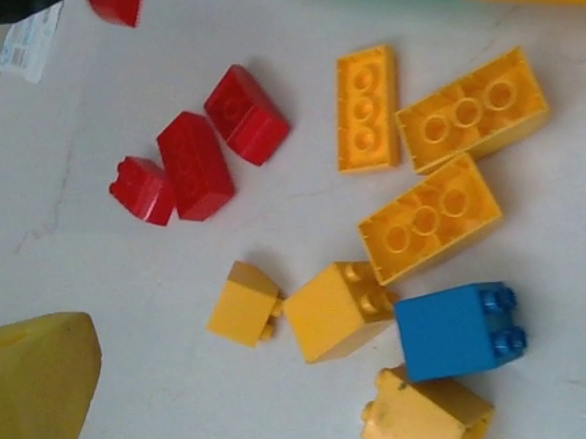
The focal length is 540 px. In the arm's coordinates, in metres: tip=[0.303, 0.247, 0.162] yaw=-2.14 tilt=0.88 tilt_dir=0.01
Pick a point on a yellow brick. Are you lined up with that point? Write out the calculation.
Yellow brick: at (341, 307)
Spot straight below the gripper: (567, 307)
Gap right in the picture: about -0.090 m
Gap up in the picture: about -0.002 m
Picture right, in the arm's axes = (cos(yaw), sin(yaw)) = (cos(-2.14), sin(-2.14)) = (-0.539, -0.842)
Picture up, in the arm's axes = (-sin(yaw), cos(yaw)) = (0.842, -0.539)
Move = gap right * picture right + gap up * picture up = -0.090 * (-0.539, -0.842) + (-0.002) * (0.842, -0.539) = (0.047, 0.077) m
New position = tip + move = (0.303, 0.247) + (0.047, 0.077) = (0.350, 0.324) m
Distance to move = sqrt(0.047^2 + 0.077^2) = 0.090 m
Lined up (within 0.02 m)? 0.090 >= 0.02, so no
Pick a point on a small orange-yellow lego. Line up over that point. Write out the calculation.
Small orange-yellow lego: at (427, 428)
Spot straight below the gripper: (567, 307)
Gap right in the picture: about -0.049 m
Gap up in the picture: about -0.047 m
Picture right, in the arm's axes = (cos(yaw), sin(yaw)) = (cos(-2.14), sin(-2.14)) = (-0.539, -0.842)
Picture up, in the arm's axes = (-sin(yaw), cos(yaw)) = (0.842, -0.539)
Move = gap right * picture right + gap up * picture up = -0.049 * (-0.539, -0.842) + (-0.047) * (0.842, -0.539) = (-0.013, 0.067) m
New position = tip + move = (0.303, 0.247) + (-0.013, 0.067) = (0.290, 0.314) m
Distance to move = sqrt((-0.013)^2 + 0.067^2) = 0.068 m
Lined up to begin with (within 0.02 m)? 0.068 >= 0.02, so no
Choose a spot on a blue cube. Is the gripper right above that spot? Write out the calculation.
Blue cube: at (459, 330)
Spot straight below the gripper: (567, 307)
Gap right in the picture: about -0.034 m
Gap up in the picture: about -0.009 m
Picture right, in the arm's axes = (cos(yaw), sin(yaw)) = (cos(-2.14), sin(-2.14)) = (-0.539, -0.842)
Picture up, in the arm's axes = (-sin(yaw), cos(yaw)) = (0.842, -0.539)
Move = gap right * picture right + gap up * picture up = -0.034 * (-0.539, -0.842) + (-0.009) * (0.842, -0.539) = (0.011, 0.033) m
New position = tip + move = (0.303, 0.247) + (0.011, 0.033) = (0.314, 0.280) m
Distance to move = sqrt(0.011^2 + 0.033^2) = 0.035 m
Lined up (within 0.02 m)? 0.035 >= 0.02, so no
